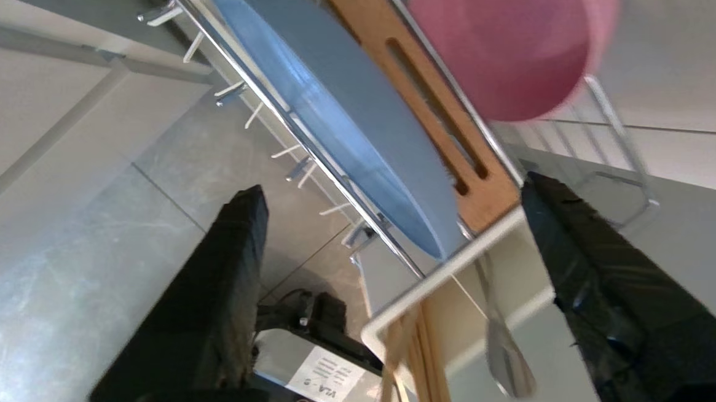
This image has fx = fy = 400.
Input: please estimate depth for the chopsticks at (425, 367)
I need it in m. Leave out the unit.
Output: 0.29
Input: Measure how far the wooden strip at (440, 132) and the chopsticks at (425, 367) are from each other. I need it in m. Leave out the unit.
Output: 0.17
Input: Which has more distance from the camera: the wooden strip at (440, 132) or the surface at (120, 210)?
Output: surface at (120, 210)
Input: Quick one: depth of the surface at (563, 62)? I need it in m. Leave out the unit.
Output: 0.23
